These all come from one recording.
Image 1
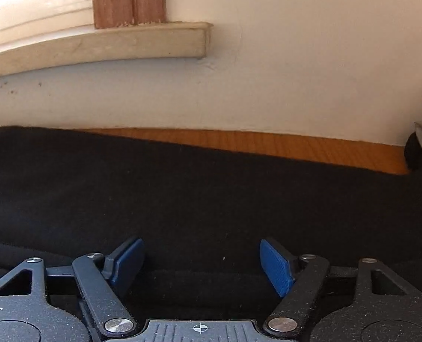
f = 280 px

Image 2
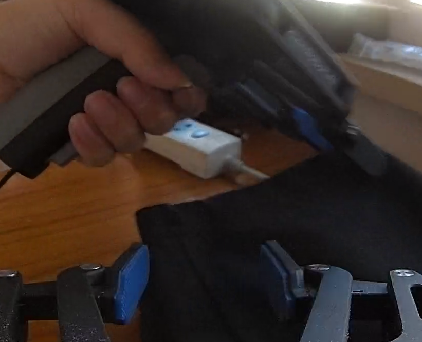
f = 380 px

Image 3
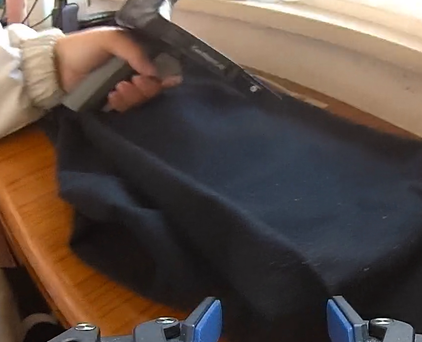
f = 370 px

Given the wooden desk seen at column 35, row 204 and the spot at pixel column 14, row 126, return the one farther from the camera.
the spot at pixel column 14, row 126

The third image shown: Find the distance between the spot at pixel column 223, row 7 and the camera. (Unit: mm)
approximately 546 mm

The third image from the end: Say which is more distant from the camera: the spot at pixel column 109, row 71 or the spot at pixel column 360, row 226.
the spot at pixel column 109, row 71

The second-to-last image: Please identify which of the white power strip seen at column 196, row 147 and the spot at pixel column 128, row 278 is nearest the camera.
the spot at pixel column 128, row 278

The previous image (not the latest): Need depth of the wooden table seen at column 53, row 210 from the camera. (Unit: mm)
approximately 261 mm

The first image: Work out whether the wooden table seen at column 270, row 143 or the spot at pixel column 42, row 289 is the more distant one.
the wooden table seen at column 270, row 143

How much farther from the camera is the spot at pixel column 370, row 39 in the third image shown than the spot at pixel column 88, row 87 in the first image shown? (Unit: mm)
133 mm

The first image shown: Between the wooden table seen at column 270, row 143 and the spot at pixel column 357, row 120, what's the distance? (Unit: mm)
approximately 109 mm

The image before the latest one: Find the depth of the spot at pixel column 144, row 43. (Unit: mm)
approximately 157 mm

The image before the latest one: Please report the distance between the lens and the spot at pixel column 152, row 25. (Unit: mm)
approximately 158 mm

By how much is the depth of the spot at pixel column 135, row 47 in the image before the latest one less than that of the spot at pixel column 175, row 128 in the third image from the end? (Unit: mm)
133 mm

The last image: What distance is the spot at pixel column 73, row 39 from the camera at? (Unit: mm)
approximately 342 mm

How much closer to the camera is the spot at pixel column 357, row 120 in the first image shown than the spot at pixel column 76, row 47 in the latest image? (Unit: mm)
65 mm

